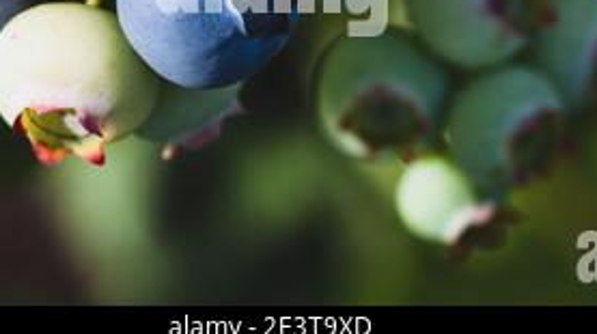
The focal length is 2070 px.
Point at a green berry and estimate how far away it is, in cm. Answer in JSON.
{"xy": [70, 80], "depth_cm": 15.3}
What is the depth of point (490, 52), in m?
0.185
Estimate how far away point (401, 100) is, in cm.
18.5
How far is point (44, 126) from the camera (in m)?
0.157
